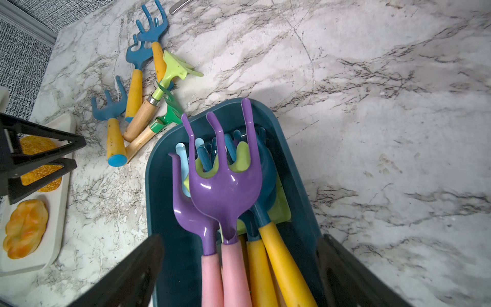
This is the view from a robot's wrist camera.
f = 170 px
sideways move to the dark teal storage box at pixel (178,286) (meters; count right as positive) ... -0.068
tip-to-pink handle at pixel (236,288) offset (meters; count right and up and forward as positive) ... (-0.003, -0.068, 0.015)
fingertip plane to the dark teal storage box (meters) ... 0.043
